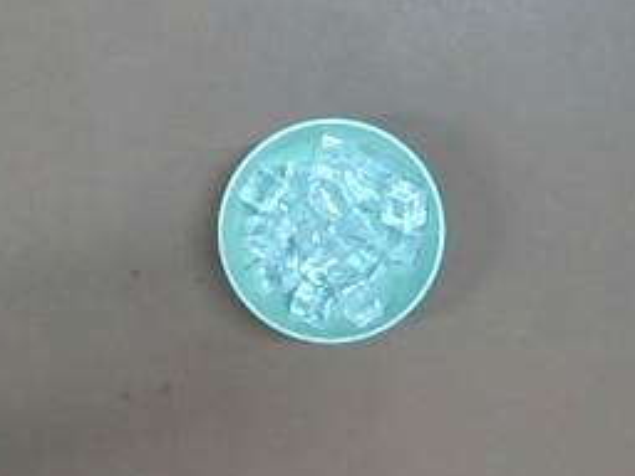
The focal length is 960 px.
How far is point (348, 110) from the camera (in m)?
0.604
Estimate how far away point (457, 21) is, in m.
0.592
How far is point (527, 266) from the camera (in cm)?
62.0
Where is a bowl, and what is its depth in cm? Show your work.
Position in the image: (333, 231)
Edges: (217, 231), (445, 231)
Apparent size = 445 - 217 = 228 px
True size: about 13.5 cm
Depth = focal length * true size / apparent size = 960 * 13.5 / 228 = 56.8 cm
